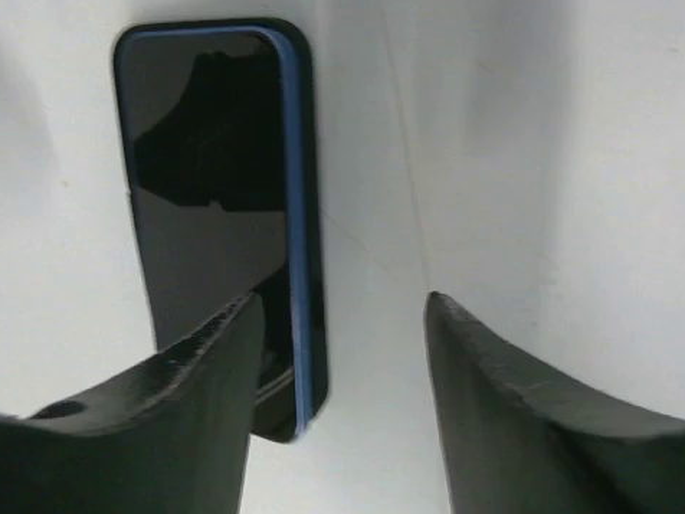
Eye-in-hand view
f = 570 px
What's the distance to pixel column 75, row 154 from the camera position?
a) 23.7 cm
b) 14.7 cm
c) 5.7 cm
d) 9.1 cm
a

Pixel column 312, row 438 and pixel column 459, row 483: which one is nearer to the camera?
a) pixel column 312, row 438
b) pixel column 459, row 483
b

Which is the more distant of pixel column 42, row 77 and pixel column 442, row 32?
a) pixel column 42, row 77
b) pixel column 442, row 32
a

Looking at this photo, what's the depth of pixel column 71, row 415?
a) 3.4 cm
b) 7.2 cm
b

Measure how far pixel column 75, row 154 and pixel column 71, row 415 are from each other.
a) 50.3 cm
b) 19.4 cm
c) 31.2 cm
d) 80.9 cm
b

